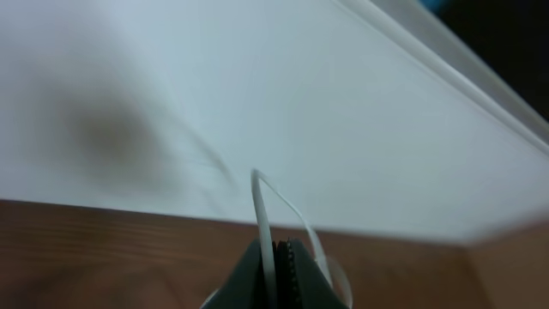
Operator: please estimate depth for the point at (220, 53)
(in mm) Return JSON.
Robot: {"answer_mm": 199}
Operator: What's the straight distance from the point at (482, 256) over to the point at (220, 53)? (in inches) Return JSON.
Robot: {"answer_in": 41}
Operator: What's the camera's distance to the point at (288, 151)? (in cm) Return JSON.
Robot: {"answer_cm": 31}
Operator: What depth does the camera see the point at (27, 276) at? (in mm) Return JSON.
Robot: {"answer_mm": 283}
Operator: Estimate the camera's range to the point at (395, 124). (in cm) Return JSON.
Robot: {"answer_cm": 30}
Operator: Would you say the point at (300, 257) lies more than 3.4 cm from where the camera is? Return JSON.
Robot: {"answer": true}
